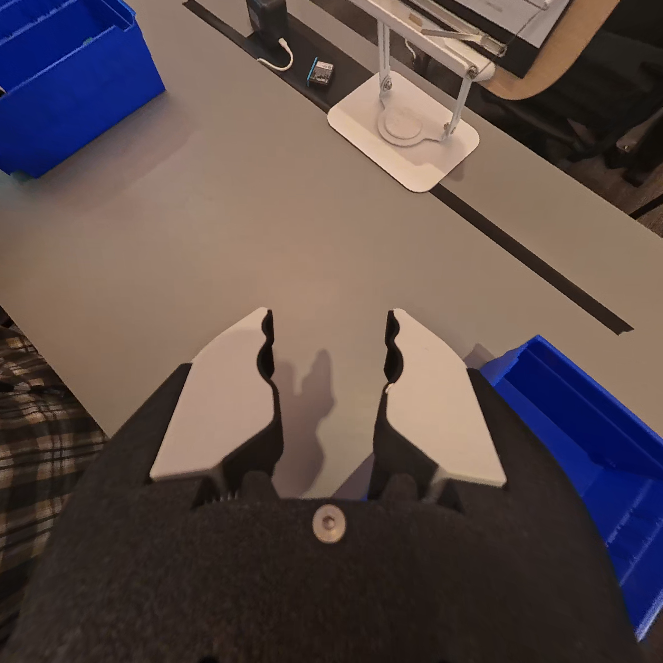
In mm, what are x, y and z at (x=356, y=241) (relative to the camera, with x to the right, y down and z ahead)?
(39, -137, 426)

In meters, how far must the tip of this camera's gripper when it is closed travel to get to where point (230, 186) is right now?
0.412

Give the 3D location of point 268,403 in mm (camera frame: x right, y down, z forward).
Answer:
(-17, 20, 77)

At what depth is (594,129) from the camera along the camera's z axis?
90.3 centimetres

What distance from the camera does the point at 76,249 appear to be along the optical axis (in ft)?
1.386

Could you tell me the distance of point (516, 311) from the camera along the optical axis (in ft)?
1.312

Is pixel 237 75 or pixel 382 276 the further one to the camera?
pixel 237 75

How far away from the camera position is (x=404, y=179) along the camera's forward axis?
0.447 metres

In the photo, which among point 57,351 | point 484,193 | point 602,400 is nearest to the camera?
point 602,400

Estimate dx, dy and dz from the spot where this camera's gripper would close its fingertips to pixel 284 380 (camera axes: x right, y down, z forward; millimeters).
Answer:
(-64, 76, 235)

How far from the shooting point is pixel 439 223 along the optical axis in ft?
1.420

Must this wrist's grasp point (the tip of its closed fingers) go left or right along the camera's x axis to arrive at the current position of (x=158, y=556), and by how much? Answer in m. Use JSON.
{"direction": "left", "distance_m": 0.028}

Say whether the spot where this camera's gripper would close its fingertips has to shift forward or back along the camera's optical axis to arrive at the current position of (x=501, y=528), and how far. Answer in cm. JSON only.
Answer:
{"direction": "back", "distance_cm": 9.1}

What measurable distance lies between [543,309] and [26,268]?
2.504 feet

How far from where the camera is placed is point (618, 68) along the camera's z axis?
2.548ft

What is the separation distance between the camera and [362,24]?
155.4cm

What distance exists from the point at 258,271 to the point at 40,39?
1.852 feet

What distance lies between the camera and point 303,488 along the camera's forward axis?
1.139 feet

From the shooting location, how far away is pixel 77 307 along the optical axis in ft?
1.317

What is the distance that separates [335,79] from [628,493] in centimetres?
73.3

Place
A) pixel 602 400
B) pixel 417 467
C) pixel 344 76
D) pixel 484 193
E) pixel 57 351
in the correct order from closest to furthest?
1. pixel 417 467
2. pixel 602 400
3. pixel 57 351
4. pixel 484 193
5. pixel 344 76

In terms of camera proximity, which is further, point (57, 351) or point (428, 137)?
point (428, 137)

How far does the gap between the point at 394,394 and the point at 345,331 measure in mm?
313

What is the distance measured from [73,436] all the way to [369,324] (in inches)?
16.33

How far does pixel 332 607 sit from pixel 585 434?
427mm

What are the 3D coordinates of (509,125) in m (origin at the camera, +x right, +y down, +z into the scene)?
(0.764, -0.883, 1.193)
